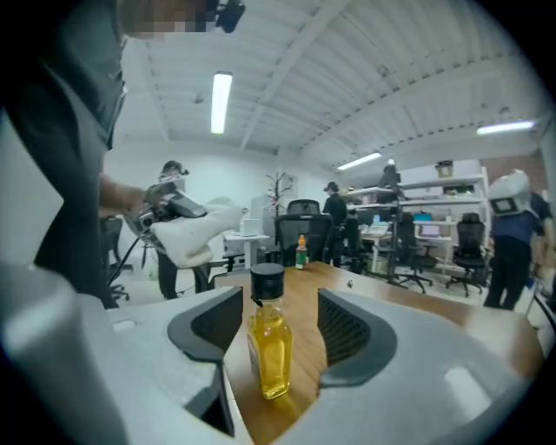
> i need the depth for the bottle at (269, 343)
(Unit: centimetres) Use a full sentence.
The depth of the bottle at (269, 343) is 10.6 centimetres.
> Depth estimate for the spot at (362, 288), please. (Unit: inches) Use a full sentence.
The depth of the spot at (362, 288) is 16.7 inches.
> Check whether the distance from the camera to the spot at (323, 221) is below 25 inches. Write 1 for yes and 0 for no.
0
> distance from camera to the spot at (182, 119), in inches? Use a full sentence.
The camera is separated from the spot at (182, 119) by 70.0 inches.
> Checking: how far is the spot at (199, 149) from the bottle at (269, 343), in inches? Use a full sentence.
The Euclidean distance from the spot at (199, 149) to the bottle at (269, 343) measures 133.8 inches.
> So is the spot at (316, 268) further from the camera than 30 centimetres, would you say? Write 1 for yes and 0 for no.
1
